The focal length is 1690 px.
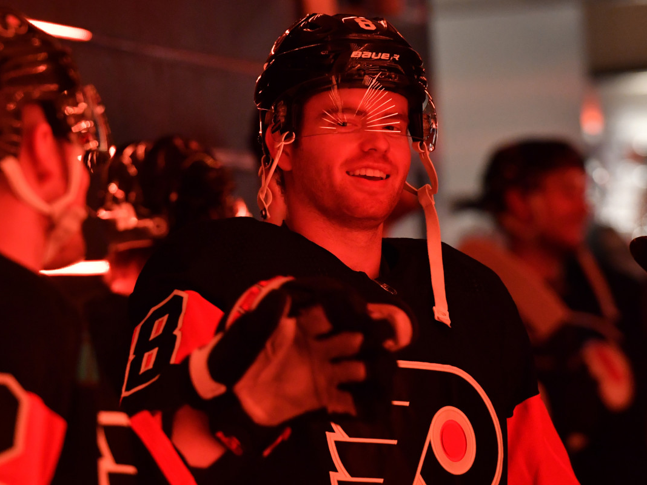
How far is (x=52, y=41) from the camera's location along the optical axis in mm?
2421

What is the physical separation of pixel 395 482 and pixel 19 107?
0.93 metres

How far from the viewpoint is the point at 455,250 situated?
3.60m

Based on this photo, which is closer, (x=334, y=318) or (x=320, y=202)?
(x=334, y=318)

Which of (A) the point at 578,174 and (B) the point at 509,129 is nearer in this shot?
(A) the point at 578,174

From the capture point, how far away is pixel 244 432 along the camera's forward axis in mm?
2279

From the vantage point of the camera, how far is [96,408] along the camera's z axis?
245cm

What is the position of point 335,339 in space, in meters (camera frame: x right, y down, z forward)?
(0.02, 0.13, 2.19)

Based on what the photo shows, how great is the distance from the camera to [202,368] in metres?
2.21

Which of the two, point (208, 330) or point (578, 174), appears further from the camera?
point (578, 174)

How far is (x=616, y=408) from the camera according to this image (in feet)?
21.3

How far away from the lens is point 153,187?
13.4 ft

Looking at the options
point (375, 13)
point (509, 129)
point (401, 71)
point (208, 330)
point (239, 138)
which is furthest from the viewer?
point (509, 129)

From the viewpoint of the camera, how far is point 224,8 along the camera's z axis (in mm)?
6194

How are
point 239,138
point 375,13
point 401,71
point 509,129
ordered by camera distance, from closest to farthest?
point 401,71
point 239,138
point 375,13
point 509,129

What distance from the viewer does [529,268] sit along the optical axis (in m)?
6.76

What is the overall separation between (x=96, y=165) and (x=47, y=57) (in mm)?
325

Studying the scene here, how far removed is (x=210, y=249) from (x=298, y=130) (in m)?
0.52

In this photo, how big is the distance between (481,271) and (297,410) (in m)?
1.30

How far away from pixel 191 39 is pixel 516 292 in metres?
1.59

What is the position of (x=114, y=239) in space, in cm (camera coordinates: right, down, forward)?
(-50, -1, 402)

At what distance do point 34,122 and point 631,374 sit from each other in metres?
4.77

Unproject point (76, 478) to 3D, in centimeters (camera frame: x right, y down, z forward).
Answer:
(-33, 32, 228)
